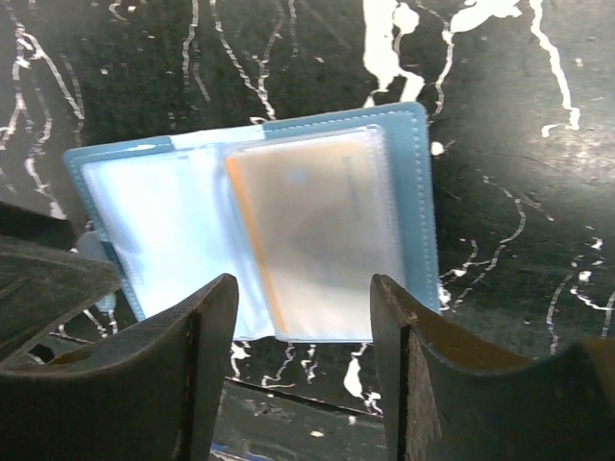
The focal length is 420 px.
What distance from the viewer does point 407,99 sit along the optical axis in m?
0.141

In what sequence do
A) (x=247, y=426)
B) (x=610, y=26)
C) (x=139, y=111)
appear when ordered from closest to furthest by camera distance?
(x=610, y=26), (x=139, y=111), (x=247, y=426)

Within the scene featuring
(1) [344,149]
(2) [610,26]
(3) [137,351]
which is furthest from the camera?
(1) [344,149]

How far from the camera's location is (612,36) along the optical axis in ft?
0.380

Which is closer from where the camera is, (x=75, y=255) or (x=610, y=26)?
(x=610, y=26)

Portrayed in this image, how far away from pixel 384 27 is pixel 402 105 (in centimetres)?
2.5

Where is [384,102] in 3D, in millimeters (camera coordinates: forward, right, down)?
(144, 27, -44)

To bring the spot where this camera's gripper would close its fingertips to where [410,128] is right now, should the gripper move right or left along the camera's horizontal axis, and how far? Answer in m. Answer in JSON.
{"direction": "right", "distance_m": 0.038}

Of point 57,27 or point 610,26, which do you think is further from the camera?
point 57,27

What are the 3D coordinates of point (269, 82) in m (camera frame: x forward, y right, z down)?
(0.153, -0.014, -0.054)

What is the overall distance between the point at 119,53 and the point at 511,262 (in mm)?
173

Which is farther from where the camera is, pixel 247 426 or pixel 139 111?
pixel 247 426

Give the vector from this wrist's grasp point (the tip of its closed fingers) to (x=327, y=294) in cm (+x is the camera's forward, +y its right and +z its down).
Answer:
(3.5, 1.1, 0.9)

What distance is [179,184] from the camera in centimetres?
18.0

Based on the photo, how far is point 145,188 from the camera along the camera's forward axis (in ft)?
0.610

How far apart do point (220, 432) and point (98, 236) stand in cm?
14.8

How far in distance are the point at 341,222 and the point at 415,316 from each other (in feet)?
0.240

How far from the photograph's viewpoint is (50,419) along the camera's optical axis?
5.1cm

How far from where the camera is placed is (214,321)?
0.116 metres

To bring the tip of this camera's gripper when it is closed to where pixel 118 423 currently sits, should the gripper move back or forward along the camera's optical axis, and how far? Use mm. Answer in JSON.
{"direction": "back", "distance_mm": 87}

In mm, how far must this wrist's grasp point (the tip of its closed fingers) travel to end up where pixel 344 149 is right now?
52

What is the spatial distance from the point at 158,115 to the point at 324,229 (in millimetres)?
83

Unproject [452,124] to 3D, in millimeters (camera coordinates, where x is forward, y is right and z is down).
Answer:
(140, 49, -36)

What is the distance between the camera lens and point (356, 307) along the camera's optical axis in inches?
7.24

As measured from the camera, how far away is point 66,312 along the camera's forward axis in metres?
0.161

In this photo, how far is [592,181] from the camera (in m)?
0.135

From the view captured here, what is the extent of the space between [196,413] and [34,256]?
0.093 meters
